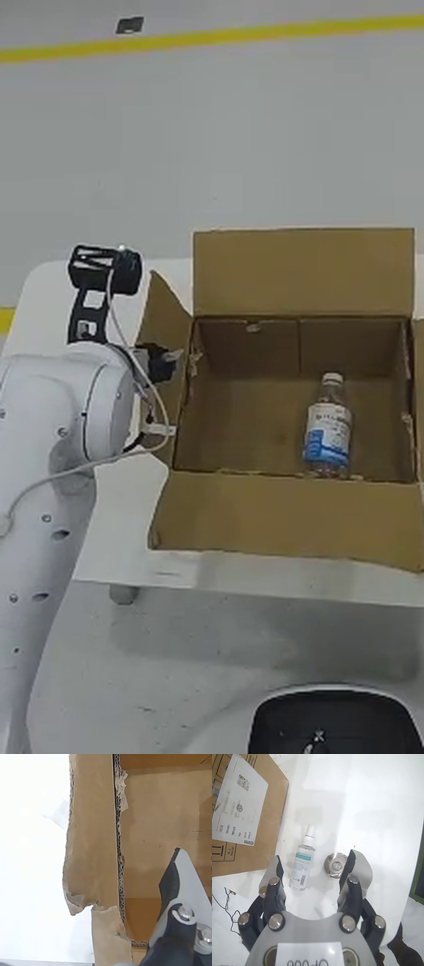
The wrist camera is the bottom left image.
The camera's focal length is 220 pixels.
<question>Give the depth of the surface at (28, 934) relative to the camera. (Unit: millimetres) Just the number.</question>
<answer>403</answer>
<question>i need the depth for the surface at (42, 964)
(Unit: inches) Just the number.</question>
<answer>16.7</answer>
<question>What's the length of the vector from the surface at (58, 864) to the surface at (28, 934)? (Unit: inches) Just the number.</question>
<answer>5.7</answer>
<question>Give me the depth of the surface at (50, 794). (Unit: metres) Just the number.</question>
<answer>0.376</answer>
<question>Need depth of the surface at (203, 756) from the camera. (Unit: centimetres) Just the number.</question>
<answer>33.6</answer>
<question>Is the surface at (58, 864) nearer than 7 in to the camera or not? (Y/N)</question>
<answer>N</answer>
